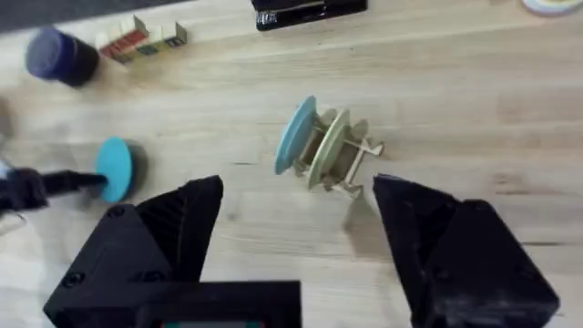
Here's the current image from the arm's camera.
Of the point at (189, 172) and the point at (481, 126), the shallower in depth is the point at (481, 126).
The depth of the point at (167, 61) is 62.4 cm.
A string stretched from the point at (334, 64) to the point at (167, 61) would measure 32.1 cm.
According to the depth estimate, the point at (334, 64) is 51.9 cm from the camera.
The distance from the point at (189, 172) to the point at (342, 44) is 32.7 cm.
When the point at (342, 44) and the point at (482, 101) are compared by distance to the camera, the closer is the point at (482, 101).
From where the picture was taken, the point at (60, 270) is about 60.8 cm away.
